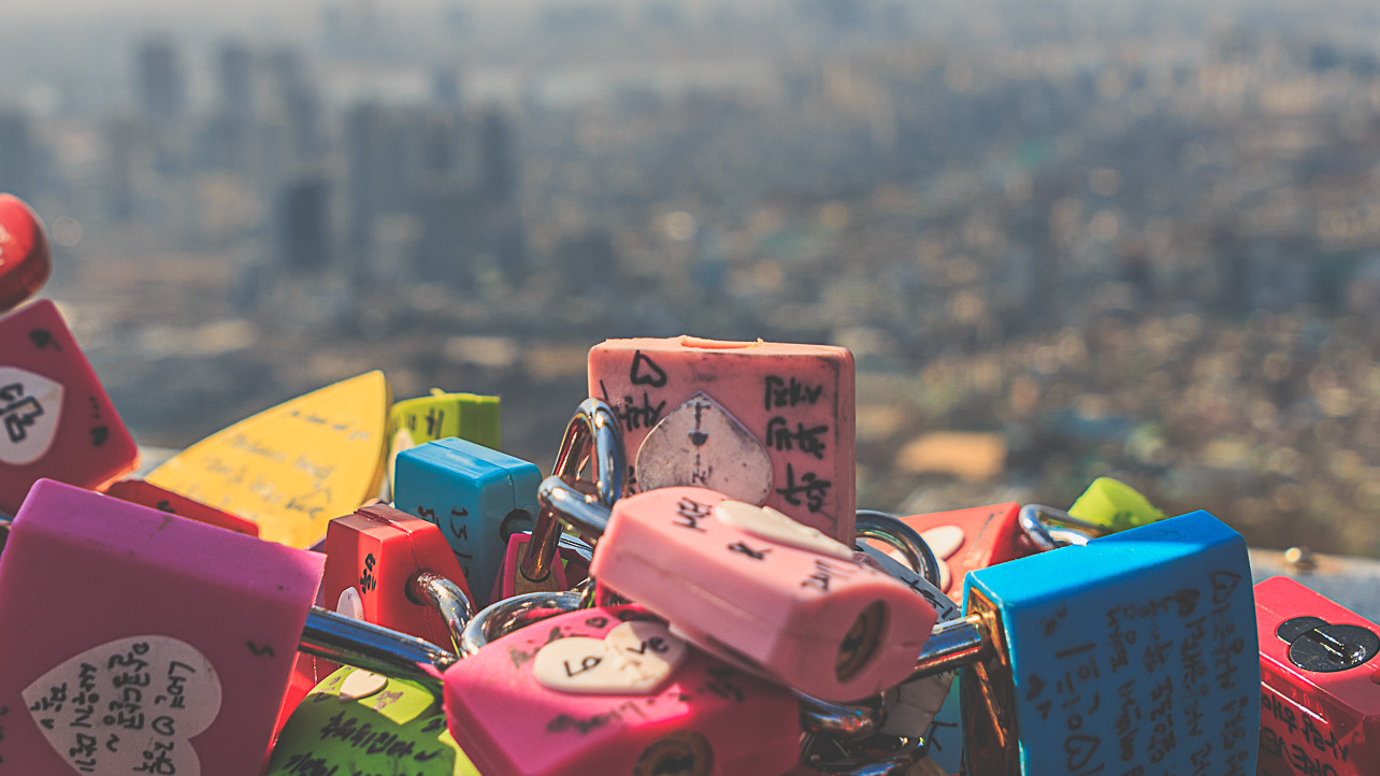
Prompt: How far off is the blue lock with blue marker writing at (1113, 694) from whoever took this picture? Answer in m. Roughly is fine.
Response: About 0.23 m.

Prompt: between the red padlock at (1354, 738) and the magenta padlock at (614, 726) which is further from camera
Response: The red padlock is the more distant one.

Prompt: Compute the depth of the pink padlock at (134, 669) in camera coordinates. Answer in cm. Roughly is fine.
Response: Maybe 23 cm.

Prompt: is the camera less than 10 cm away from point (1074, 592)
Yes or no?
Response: no

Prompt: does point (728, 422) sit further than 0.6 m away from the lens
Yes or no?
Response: no

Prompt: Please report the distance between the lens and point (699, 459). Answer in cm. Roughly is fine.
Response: Depth: 26 cm.

